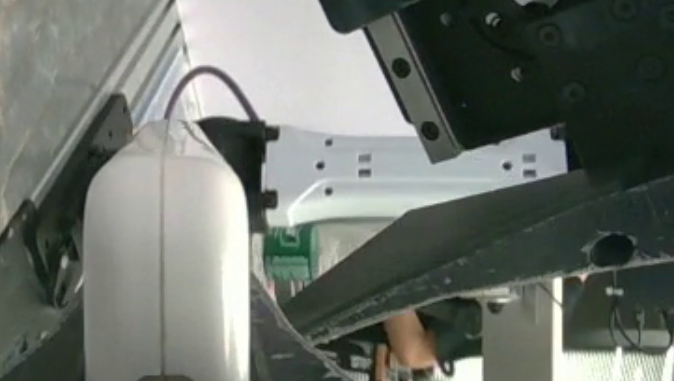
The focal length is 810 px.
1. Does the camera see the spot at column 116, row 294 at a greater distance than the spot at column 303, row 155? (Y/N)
N
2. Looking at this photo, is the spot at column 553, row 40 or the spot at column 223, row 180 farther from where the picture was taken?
The spot at column 553, row 40 is further away.
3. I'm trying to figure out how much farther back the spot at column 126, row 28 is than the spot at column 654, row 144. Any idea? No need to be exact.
Estimated 499 mm.
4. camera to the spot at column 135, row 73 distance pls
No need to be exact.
About 715 mm from the camera.
